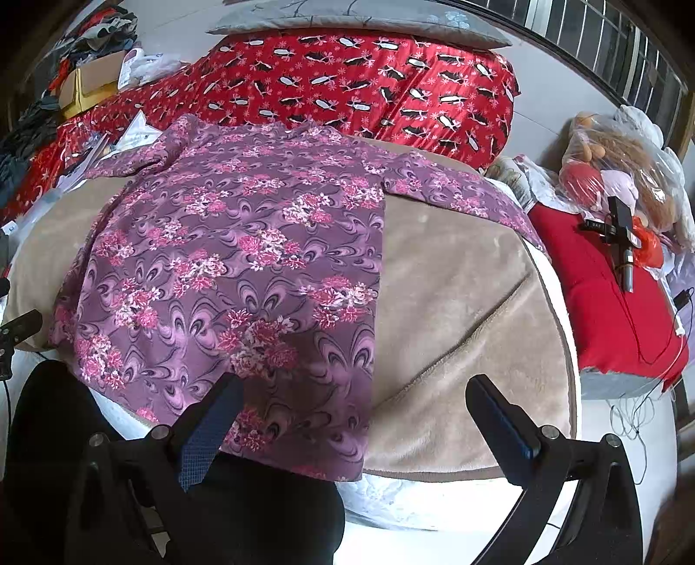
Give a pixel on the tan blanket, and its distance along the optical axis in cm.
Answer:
(456, 304), 24.5 cm

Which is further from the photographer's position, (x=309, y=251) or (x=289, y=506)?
(x=309, y=251)

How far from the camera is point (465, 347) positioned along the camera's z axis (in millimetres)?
215

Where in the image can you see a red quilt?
[356, 83]

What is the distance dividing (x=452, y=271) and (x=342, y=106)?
0.474 meters

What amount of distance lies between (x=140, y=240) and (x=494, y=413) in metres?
0.359

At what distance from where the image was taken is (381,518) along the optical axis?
19.9 cm

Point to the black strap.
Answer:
(602, 226)

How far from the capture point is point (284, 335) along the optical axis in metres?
0.206

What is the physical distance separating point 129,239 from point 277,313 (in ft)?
0.755

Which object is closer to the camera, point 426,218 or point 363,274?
point 363,274

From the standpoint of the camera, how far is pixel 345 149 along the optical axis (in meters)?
0.436

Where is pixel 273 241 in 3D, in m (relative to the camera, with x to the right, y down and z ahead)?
(-0.080, -0.056, 0.259)

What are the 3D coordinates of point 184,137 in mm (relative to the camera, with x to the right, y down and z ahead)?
(-335, -316, 383)

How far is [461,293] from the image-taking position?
254 mm

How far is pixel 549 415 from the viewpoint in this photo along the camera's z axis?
0.590 ft

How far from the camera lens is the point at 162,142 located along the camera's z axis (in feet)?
1.099

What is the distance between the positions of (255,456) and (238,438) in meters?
0.019

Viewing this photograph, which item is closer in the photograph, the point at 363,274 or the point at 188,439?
the point at 188,439

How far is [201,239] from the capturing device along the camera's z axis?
0.246m
